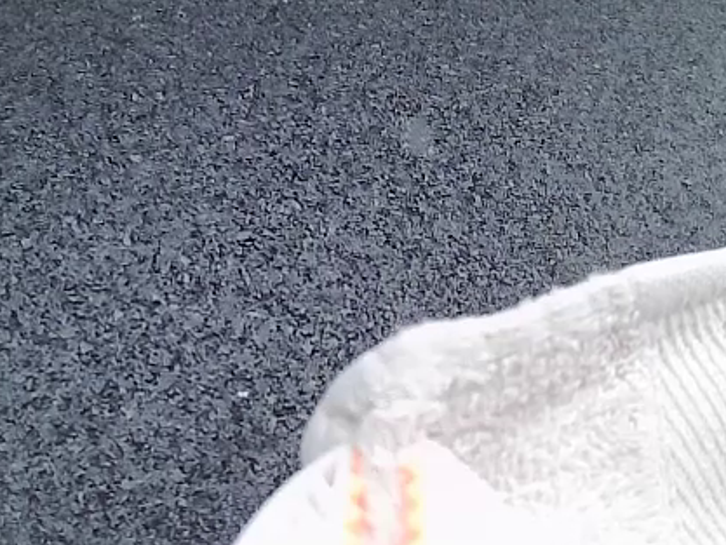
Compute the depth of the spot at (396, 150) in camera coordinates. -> 27.2 centimeters
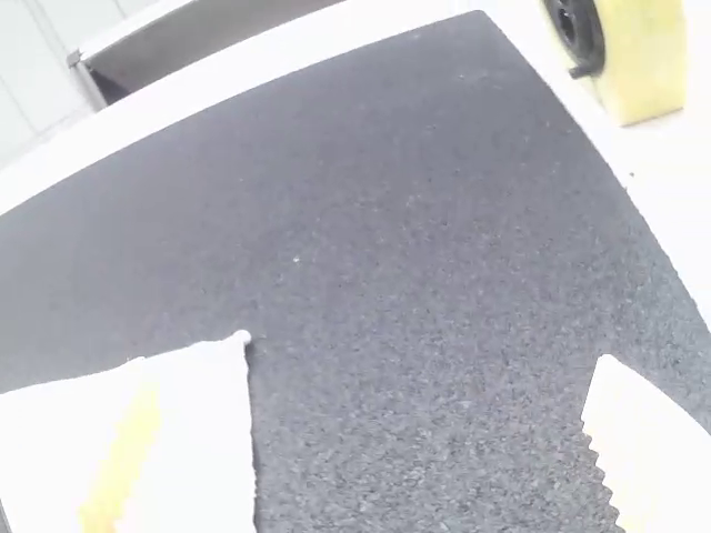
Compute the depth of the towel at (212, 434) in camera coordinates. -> 37.6 centimeters
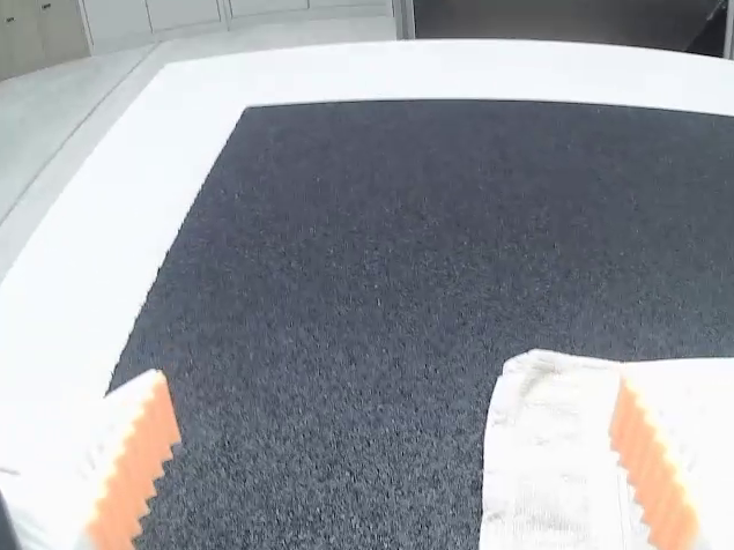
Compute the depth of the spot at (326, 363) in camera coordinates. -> 43.4 centimeters
